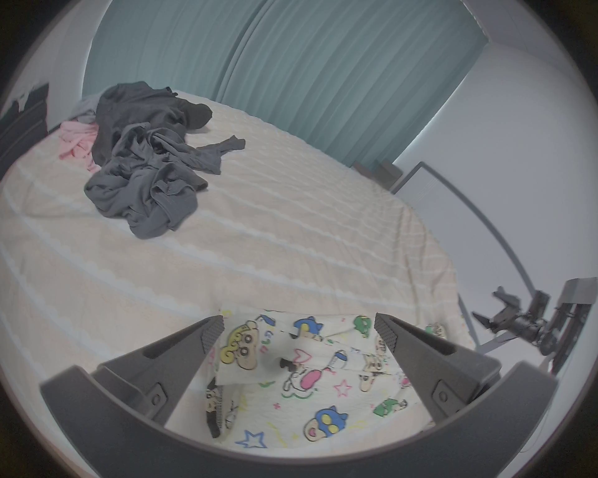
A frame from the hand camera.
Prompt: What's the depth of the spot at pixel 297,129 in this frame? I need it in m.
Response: It's roughly 1.221 m from the lens.

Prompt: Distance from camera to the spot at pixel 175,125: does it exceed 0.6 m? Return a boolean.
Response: false

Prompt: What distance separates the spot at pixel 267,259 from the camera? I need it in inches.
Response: 10.2 in.

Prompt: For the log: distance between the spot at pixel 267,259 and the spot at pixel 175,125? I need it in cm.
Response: I'd say 38.6 cm.

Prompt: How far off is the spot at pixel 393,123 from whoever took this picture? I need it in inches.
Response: Close to 47.4 in.

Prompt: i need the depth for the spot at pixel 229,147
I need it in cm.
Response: Close to 43.1 cm.

